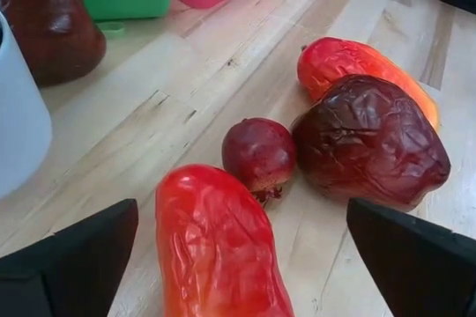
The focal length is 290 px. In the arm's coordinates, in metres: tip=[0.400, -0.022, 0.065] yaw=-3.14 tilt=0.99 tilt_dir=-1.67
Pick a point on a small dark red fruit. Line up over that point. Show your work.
Small dark red fruit: pixel (260, 156)
Going straight down, the gripper lands at: (237, 230)
Offset right in the picture ≈ 0.018 m
Offset up in the picture ≈ 0.052 m
Picture right, in the arm's axes = (cos(yaw), sin(yaw)) = (cos(-3.14), sin(-3.14)) = (-1.000, -0.002)
Picture up, in the arm's axes = (-sin(yaw), cos(yaw)) = (0.002, -1.000)
Move = offset right · picture right + offset up · picture up = 0.018 · (-1.000, -0.002) + 0.052 · (0.002, -1.000) = (-0.018, -0.052) m
New position = tip + move = (0.400, -0.022) + (-0.018, -0.052) = (0.382, -0.074) m
Length of the move = √((-0.018)² + (-0.052)²) = 0.055 m
Lined up already (within 0.02 m)? 0.055 ≥ 0.02, so no
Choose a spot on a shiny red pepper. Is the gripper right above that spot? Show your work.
Shiny red pepper: pixel (219, 246)
Going straight down, the gripper lands at: (237, 230)
Offset right in the picture ≈ -0.008 m
Offset up in the picture ≈ -0.007 m
Picture right, in the arm's axes = (cos(yaw), sin(yaw)) = (cos(-3.14), sin(-3.14)) = (-1.000, -0.002)
Picture up, in the arm's axes = (-sin(yaw), cos(yaw)) = (0.002, -1.000)
Move = offset right · picture right + offset up · picture up = -0.008 · (-1.000, -0.002) + (-0.007) · (0.002, -1.000) = (0.008, 0.007) m
New position = tip + move = (0.400, -0.022) + (0.008, 0.007) = (0.408, -0.015) m
Length of the move = √(0.008² + 0.007²) = 0.011 m
Lined up (within 0.02 m)? 0.011 < 0.02, so yes
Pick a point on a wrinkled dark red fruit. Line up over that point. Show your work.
Wrinkled dark red fruit: pixel (368, 142)
Going straight down, the gripper lands at: (237, 230)
Offset right in the picture ≈ 0.072 m
Offset up in the picture ≈ 0.050 m
Picture right, in the arm's axes = (cos(yaw), sin(yaw)) = (cos(-3.14), sin(-3.14)) = (-1.000, -0.002)
Picture up, in the arm's axes = (-sin(yaw), cos(yaw)) = (0.002, -1.000)
Move = offset right · picture right + offset up · picture up = 0.072 · (-1.000, -0.002) + 0.050 · (0.002, -1.000) = (-0.072, -0.050) m
New position = tip + move = (0.400, -0.022) + (-0.072, -0.050) = (0.328, -0.072) m
Length of the move = √((-0.072)² + (-0.050)²) = 0.088 m
Lined up already (within 0.02 m)? 0.088 ≥ 0.02, so no
